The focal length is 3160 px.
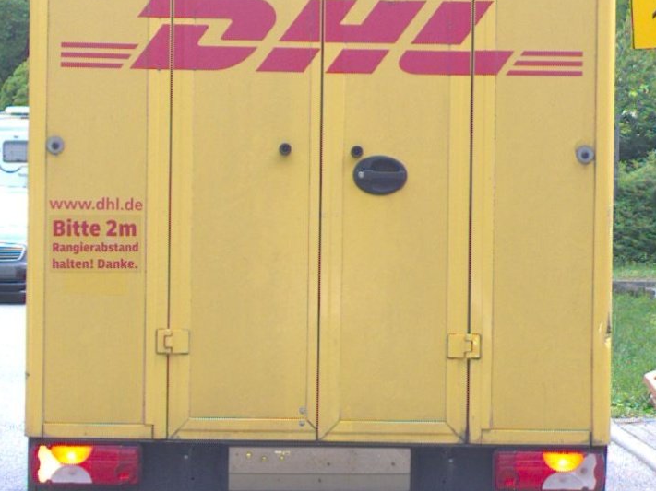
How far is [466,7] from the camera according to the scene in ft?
35.8

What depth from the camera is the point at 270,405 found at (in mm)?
10956

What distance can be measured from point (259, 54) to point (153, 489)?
5.04 feet

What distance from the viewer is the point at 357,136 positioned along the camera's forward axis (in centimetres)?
1090

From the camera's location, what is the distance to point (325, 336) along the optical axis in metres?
11.0

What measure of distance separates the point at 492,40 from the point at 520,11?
0.49 feet

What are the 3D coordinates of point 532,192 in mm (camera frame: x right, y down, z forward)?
(708, -185, 10928)

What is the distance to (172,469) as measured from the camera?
11.0 meters

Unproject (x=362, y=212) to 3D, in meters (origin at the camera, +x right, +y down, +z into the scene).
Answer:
(0.12, -0.11, 10.92)

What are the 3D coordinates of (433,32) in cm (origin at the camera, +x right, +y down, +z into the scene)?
(36, -73, 1092)

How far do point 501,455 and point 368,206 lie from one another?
97 cm

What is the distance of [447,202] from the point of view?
1093 centimetres

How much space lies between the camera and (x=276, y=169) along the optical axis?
1107 cm

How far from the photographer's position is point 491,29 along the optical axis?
1090 centimetres

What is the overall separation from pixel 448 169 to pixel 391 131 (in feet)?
0.78

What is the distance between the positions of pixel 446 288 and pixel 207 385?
35.0 inches

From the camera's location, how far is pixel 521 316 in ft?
35.9

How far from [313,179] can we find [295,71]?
38 cm
